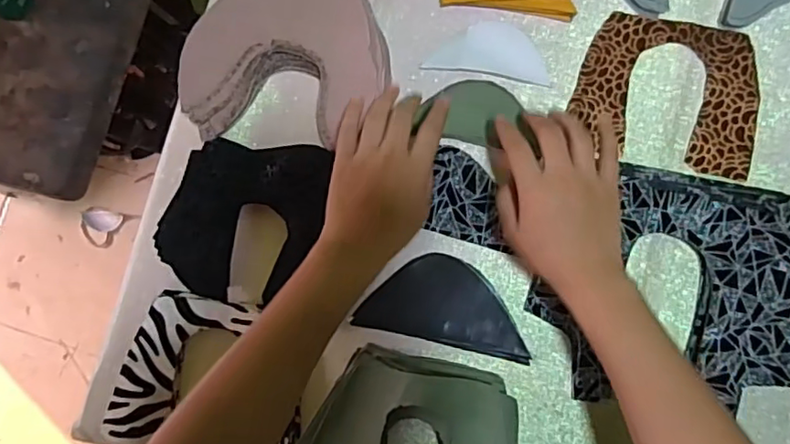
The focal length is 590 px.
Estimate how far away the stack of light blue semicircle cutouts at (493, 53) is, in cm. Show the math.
Edge pixels: (422, 63), (550, 82)
Actual span ≈ 11.1 cm
Span in the image = √((550 - 422)² + (82 - 63)²) = 129 px
Distance = focal length · actual span / span in the image = 590 · 11.1 / 129 = 50.8 cm
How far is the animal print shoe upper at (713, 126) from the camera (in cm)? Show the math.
Edge pixels: (578, 75), (758, 111)
Actual span ≈ 15.4 cm
Span in the image = √((758 - 578)² + (111 - 75)²) = 184 px
Distance = focal length · actual span / span in the image = 590 · 15.4 / 184 = 49.4 cm
